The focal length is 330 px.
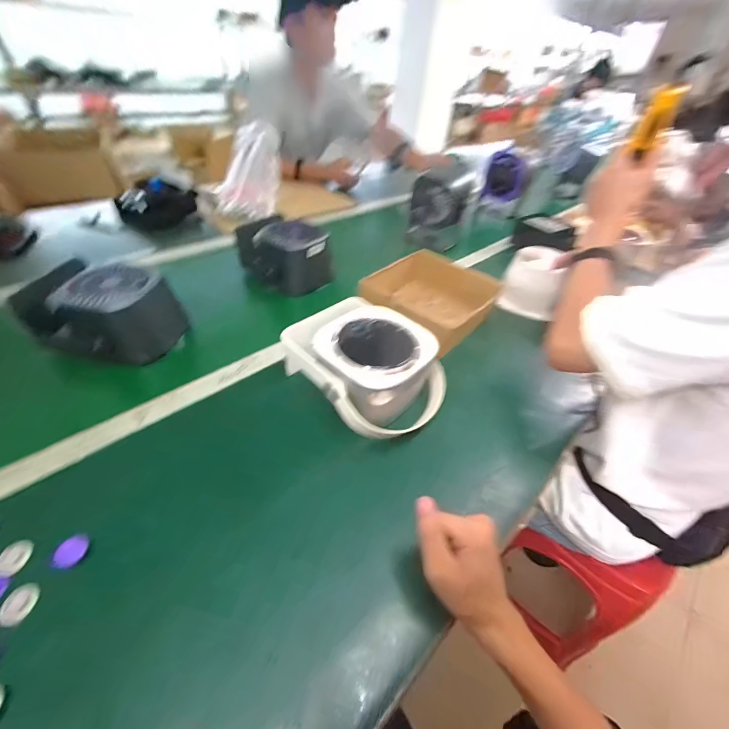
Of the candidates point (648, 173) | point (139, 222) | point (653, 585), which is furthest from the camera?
point (139, 222)

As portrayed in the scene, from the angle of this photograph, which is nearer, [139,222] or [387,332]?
[387,332]

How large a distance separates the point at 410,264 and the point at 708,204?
2.709 feet

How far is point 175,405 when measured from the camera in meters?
0.457

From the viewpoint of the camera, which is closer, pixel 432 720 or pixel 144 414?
pixel 144 414

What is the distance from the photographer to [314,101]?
1.210 m

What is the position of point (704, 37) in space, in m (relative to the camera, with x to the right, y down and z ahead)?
(1.254, -1.203, 1.220)

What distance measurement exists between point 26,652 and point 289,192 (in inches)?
44.14

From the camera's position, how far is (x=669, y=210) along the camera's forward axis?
2.878ft

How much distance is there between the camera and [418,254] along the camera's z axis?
2.261 feet

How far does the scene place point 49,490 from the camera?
359 mm

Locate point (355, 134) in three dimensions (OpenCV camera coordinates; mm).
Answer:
(-36, -949, 1368)

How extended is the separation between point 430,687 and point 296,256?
1.206 meters

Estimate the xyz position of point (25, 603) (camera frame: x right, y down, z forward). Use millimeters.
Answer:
(-297, 210, 291)

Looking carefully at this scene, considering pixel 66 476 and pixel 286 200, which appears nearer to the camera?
pixel 66 476

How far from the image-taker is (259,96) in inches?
44.10

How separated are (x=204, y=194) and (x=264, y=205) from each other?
209 millimetres

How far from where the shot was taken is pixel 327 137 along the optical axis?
1307 millimetres

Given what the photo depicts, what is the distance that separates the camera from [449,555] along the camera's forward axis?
0.279 m

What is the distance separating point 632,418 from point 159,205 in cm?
116.0

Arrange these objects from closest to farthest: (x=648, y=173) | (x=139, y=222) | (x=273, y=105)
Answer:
(x=648, y=173)
(x=139, y=222)
(x=273, y=105)

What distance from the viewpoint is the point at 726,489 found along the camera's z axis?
1.516 ft

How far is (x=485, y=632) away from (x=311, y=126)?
1.526 m
